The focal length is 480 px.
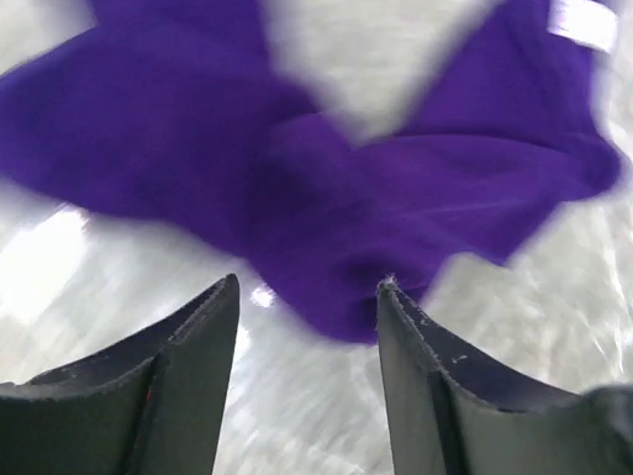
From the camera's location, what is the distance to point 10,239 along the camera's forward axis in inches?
9.30

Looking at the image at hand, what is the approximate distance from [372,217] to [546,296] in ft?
0.50

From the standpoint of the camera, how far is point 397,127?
0.919 ft

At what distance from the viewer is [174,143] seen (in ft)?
0.79

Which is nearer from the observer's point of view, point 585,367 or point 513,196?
point 513,196

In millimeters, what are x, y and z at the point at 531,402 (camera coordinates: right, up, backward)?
(28, -21, -62)

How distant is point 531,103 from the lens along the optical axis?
0.962 ft

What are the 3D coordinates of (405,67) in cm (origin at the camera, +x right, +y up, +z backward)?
(5.1, 9.8, -27.5)

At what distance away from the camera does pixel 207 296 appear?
0.414 feet

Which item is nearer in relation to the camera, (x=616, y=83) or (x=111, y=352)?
(x=111, y=352)

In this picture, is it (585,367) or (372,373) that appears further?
(585,367)

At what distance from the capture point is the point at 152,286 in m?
0.26

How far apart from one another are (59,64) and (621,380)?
432mm

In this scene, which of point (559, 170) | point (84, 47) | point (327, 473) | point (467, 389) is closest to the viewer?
point (467, 389)

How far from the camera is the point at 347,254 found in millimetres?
276

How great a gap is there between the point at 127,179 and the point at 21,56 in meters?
0.07

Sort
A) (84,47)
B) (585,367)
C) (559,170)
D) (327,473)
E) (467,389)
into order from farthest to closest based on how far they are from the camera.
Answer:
(585,367) > (327,473) > (559,170) > (84,47) > (467,389)

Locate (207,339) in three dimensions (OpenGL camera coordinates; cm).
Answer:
(-2.5, -2.4, -11.2)

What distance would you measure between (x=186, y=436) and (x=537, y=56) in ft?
0.98

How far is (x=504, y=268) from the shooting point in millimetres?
319

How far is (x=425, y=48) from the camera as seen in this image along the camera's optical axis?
27.6 cm

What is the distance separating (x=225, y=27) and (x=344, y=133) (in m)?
0.08

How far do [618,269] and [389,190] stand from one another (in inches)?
7.94
